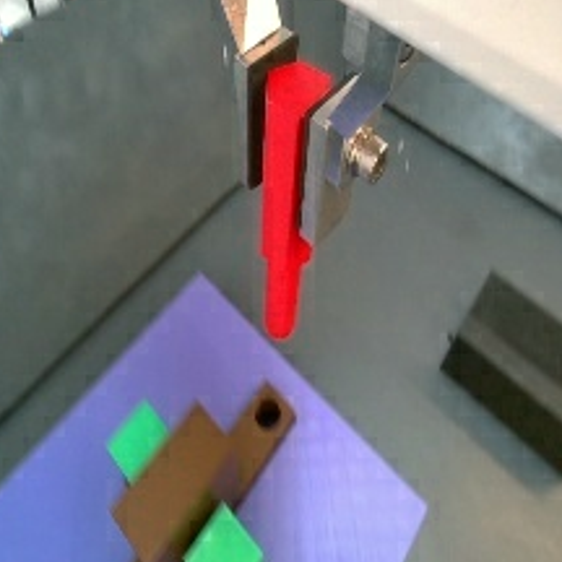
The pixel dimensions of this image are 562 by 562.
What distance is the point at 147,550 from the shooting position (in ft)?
0.630

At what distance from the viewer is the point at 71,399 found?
365 mm

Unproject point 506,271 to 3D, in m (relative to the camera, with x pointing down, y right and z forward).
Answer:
(-0.008, 0.247, 0.455)

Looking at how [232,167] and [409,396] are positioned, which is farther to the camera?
[232,167]

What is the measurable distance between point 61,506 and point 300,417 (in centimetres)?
17.4

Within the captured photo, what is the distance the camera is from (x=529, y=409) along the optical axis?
1.126 feet

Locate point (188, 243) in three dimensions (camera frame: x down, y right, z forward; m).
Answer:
(-0.032, -0.104, 0.455)

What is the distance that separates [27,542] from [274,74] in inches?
10.93

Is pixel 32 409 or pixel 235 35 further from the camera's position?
pixel 32 409

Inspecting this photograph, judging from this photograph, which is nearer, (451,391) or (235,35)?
(235,35)

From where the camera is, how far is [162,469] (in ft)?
0.688

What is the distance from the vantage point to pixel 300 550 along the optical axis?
0.269 m

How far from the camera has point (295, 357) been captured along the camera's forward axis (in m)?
0.395

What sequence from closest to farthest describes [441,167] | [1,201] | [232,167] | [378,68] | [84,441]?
[378,68], [84,441], [1,201], [232,167], [441,167]

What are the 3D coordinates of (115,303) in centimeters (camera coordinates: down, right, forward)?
(1.7, -16.9, 41.1)

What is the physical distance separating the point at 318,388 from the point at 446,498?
0.124 metres

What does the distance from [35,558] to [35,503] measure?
0.027 metres

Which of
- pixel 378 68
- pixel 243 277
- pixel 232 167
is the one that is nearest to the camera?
pixel 378 68

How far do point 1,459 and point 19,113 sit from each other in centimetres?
22.9

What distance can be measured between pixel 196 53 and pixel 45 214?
0.211 meters

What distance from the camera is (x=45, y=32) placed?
36.5 centimetres

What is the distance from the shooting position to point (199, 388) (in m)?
0.318

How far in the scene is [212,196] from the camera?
0.472 metres
